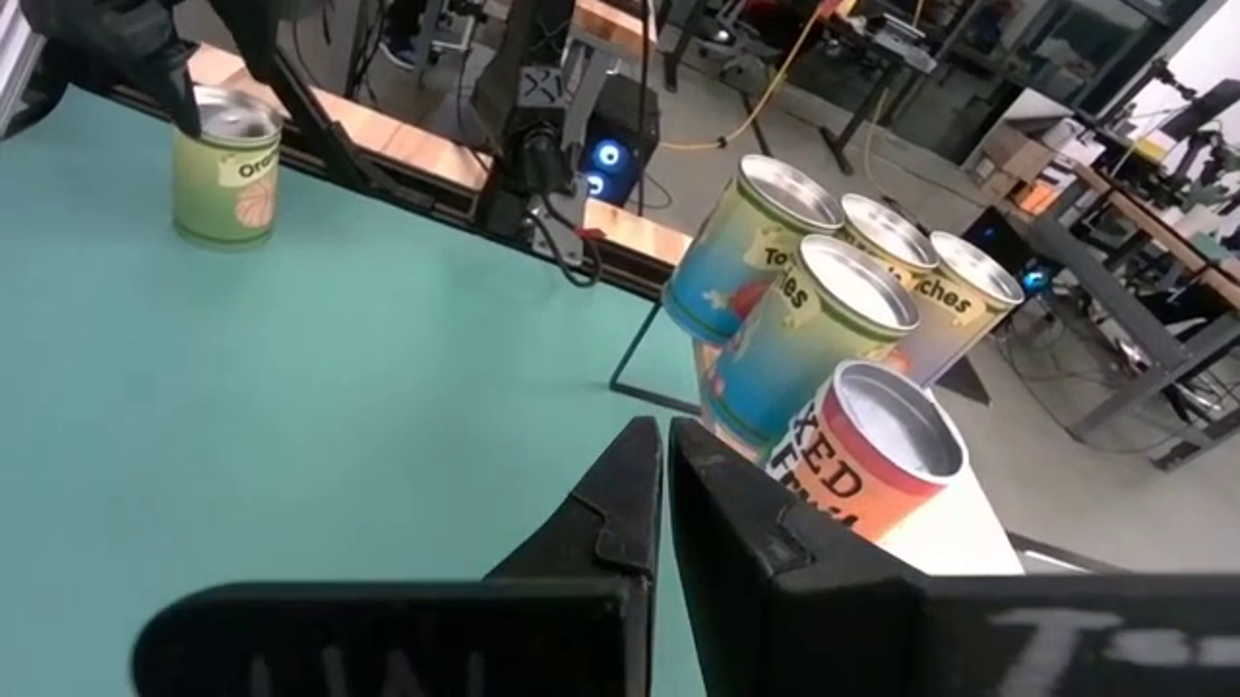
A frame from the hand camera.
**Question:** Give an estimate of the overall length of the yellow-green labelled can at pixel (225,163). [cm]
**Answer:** My estimate is 11.1 cm.

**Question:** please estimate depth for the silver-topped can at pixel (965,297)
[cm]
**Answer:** It's about 37.3 cm away.

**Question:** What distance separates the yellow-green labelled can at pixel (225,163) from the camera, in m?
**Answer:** The depth is 0.429 m.

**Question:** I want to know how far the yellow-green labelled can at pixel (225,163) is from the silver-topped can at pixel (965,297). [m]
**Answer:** I get 0.491 m.

